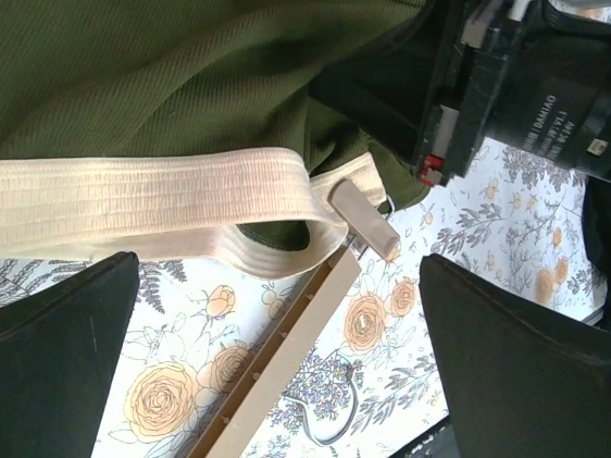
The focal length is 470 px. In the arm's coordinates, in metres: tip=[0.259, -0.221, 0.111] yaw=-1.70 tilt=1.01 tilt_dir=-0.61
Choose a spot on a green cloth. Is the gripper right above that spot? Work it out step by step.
Green cloth: pixel (160, 39)
Where the gripper would land: (160, 236)
Offset right in the picture ≈ 0.000 m
Offset up in the picture ≈ 0.096 m
Picture right, in the arm's axes = (cos(yaw), sin(yaw)) = (cos(-1.70), sin(-1.70)) = (-0.129, -0.992)
Picture up, in the arm's axes = (-sin(yaw), cos(yaw)) = (0.992, -0.129)
Move = offset right × picture right + offset up × picture up = 0.000 × (-0.129, -0.992) + 0.096 × (0.992, -0.129) = (0.095, -0.012) m
New position = tip + move = (0.259, -0.221) + (0.095, -0.012) = (0.354, -0.233) m
Length of the move = √(0.095² + (-0.012)²) = 0.096 m
Lined up (within 0.02 m)? 0.096 ≥ 0.02, so no
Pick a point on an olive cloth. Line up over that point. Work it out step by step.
Olive cloth: pixel (150, 145)
Where the gripper would land: (160, 236)
Offset right in the picture ≈ -0.009 m
Offset up in the picture ≈ 0.043 m
Picture right, in the arm's axes = (cos(yaw), sin(yaw)) = (cos(-1.70), sin(-1.70)) = (-0.129, -0.992)
Picture up, in the arm's axes = (-sin(yaw), cos(yaw)) = (0.992, -0.129)
Move = offset right × picture right + offset up × picture up = -0.009 × (-0.129, -0.992) + 0.043 × (0.992, -0.129) = (0.044, 0.003) m
New position = tip + move = (0.259, -0.221) + (0.044, 0.003) = (0.303, -0.218) m
Length of the move = √(0.044² + 0.003²) = 0.044 m
Lined up already (within 0.02 m)? 0.044 ≥ 0.02, so no
